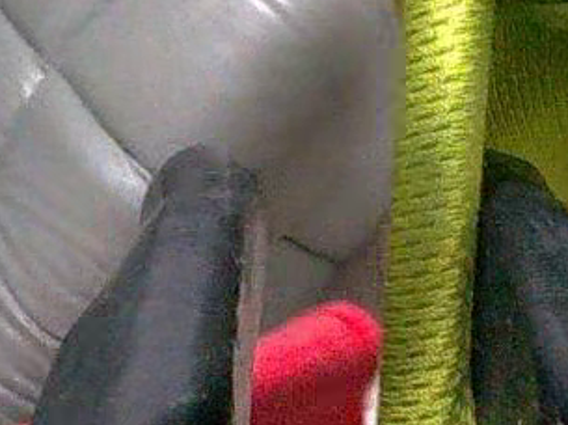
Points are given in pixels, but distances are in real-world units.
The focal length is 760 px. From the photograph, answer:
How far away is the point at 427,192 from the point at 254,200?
18 mm

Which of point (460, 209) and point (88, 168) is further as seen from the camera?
point (88, 168)

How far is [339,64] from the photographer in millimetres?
597

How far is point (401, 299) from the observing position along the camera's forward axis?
0.074 metres

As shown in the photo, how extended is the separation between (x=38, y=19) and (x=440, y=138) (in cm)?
77.1

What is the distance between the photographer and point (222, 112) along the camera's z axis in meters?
0.585

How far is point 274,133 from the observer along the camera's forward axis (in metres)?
0.602

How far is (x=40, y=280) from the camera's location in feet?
2.044

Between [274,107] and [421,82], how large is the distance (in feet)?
1.714

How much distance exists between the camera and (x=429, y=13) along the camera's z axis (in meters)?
0.074

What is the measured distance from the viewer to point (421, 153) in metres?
0.073

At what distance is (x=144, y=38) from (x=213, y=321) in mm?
605

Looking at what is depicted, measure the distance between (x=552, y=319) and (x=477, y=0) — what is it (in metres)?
0.032

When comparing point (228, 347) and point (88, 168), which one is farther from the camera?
point (88, 168)

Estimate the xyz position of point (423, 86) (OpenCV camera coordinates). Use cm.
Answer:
(1.4, -1.2, 7.3)

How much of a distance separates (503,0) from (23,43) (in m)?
0.766

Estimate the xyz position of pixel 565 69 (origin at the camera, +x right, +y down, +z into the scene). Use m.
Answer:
(0.035, -0.018, 0.093)

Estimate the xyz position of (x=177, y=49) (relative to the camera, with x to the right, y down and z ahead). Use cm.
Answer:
(-8.6, -13.2, 60.4)

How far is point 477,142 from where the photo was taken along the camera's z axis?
74 mm

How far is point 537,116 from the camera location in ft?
0.327
